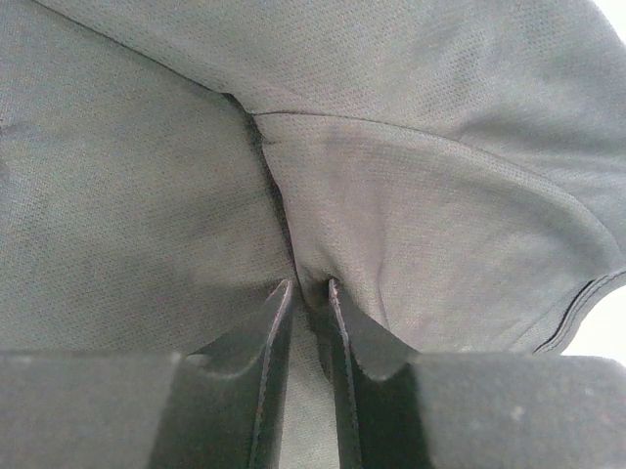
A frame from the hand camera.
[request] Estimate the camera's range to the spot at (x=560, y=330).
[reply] 0.198 m
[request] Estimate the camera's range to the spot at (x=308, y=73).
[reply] 0.125 m
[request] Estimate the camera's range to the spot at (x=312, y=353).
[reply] 0.170 m
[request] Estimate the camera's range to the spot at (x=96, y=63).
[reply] 0.113 m
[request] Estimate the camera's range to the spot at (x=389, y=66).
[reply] 0.130 m
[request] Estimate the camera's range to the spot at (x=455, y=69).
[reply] 0.136 m
